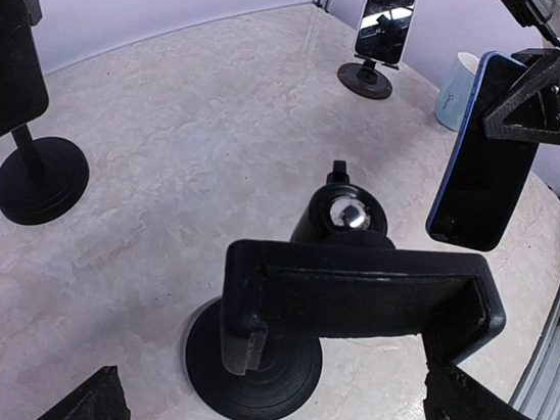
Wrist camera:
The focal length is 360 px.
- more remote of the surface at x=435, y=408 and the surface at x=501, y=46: The surface at x=501, y=46
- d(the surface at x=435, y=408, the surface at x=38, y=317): 31.0 centimeters
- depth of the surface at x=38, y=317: 25.7 centimeters
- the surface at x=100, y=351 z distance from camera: 25.7 centimeters
